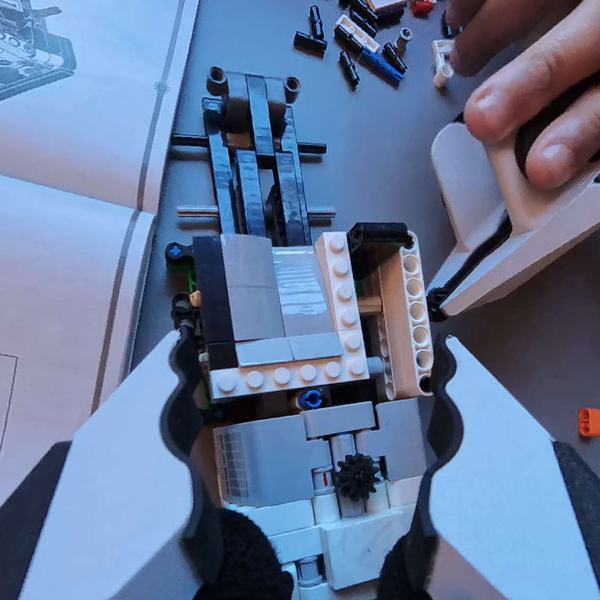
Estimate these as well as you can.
From the camera's viewpoint, the farther of point 325,46 and point 297,599 is point 325,46.
From the camera's viewpoint, the farther of point 593,303 and point 470,572 is point 593,303.
From the camera's viewpoint, the farther of point 383,54 and point 69,58 is point 383,54.
Relative to the camera, point 7,169 sits at a depth of 17.8 cm.
The real-world distance between point 325,46 and point 593,303 is approximately 20.0 cm.
Point 69,58 and point 383,54 are 14.9 cm apart.
